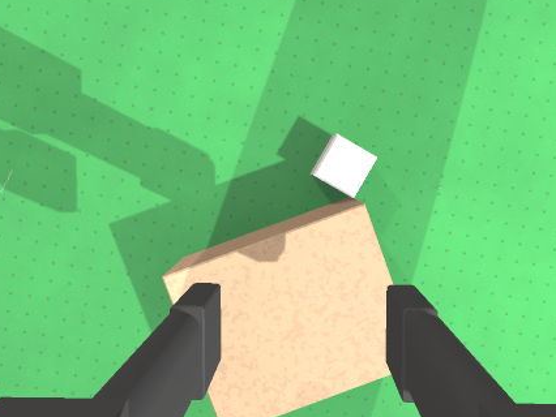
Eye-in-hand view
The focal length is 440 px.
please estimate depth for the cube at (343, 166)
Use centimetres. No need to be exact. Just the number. 21
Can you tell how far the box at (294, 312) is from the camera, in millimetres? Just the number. 195
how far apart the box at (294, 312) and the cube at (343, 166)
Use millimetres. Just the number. 71
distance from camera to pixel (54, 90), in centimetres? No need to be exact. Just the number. 23
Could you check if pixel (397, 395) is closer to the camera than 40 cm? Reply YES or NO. YES.
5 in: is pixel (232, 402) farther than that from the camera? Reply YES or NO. YES.
